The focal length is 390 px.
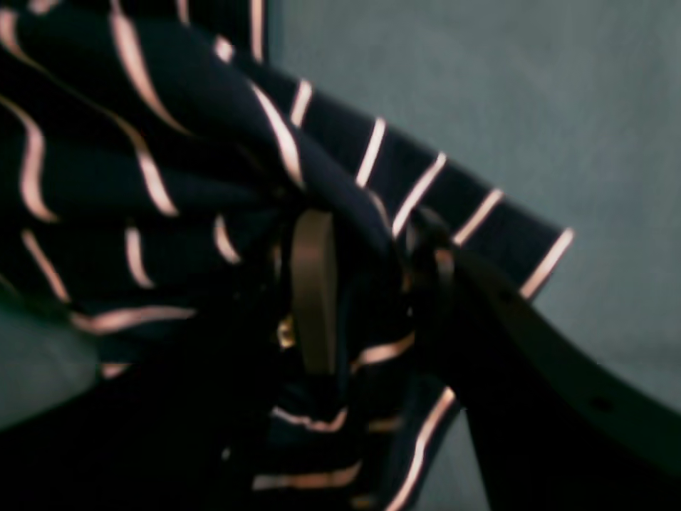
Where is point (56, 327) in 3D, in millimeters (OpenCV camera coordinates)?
(-98, 25, 142)

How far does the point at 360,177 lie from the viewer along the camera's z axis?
0.401ft

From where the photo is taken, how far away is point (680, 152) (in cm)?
12.8

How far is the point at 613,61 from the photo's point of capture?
133mm

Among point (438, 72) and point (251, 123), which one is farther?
point (438, 72)

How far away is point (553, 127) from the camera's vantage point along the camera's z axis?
13.6 centimetres

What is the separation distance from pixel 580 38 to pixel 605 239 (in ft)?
0.24

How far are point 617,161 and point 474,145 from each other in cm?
5.1

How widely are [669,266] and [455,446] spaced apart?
0.10 m

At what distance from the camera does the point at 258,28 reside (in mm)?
146

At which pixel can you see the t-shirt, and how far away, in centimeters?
[148,177], 12.5 centimeters

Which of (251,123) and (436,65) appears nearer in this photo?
(251,123)

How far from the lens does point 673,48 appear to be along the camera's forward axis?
5.11 inches

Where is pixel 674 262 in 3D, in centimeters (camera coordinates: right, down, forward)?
(11.7, 0.2, 12.7)

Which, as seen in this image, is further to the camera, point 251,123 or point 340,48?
point 340,48

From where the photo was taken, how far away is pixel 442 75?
0.14 metres

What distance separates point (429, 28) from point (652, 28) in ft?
0.26

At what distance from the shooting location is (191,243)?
127 millimetres
